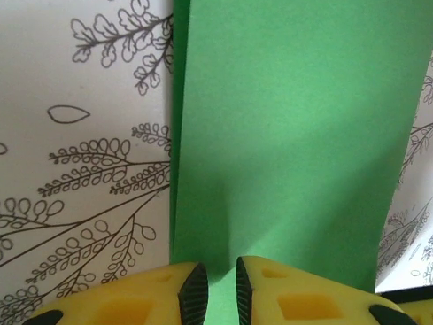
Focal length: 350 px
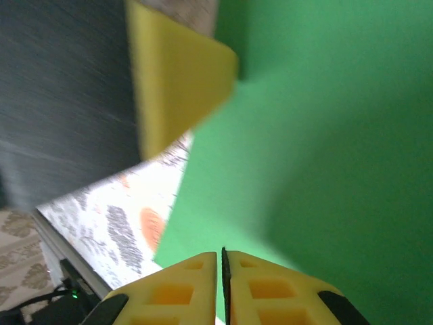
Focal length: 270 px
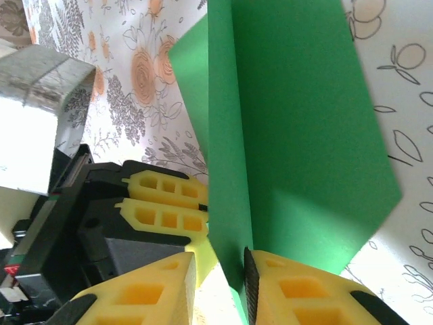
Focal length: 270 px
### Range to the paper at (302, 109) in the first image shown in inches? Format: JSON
{"answer_in": 3.7}

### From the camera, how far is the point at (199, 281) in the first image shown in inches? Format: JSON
{"answer_in": 3.4}

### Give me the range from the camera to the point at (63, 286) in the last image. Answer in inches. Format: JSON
{"answer_in": 4.1}

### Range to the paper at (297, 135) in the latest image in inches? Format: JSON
{"answer_in": 4.2}

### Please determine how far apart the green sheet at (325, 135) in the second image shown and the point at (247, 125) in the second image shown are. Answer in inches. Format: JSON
{"answer_in": 1.1}

